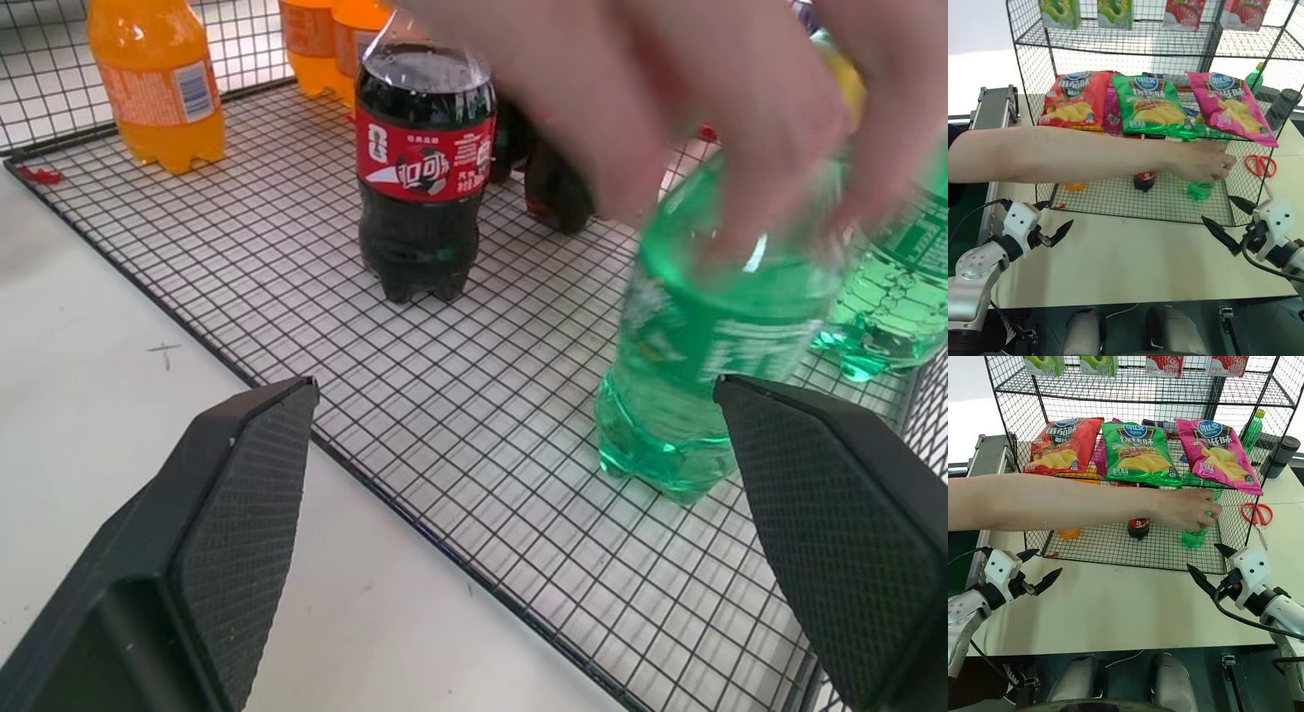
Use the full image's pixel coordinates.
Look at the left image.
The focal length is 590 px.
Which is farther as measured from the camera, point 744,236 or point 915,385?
point 915,385

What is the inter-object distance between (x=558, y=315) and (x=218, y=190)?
0.229 m

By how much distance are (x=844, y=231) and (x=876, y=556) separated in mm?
112

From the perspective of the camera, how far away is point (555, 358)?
0.292 metres

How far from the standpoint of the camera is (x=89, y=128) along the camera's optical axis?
0.389m

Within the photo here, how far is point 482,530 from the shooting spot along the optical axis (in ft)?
0.728

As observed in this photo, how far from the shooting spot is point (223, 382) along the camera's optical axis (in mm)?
258

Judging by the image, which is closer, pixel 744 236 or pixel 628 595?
pixel 744 236

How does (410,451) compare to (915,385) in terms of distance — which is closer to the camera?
(410,451)

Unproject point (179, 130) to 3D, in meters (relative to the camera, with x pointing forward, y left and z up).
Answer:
(0.343, 0.169, 0.129)

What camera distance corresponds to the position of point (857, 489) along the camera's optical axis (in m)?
0.067

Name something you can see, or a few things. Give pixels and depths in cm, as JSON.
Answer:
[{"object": "green bottle", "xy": [713, 342], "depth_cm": 16.9}]

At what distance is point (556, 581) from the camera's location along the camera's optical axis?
211mm

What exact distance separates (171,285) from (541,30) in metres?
0.261

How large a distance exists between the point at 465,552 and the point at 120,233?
26.6 centimetres

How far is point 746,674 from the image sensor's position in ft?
0.634

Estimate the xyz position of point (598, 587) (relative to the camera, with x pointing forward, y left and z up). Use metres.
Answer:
(0.211, -0.047, -0.086)

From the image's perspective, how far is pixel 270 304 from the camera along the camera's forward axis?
0.298m
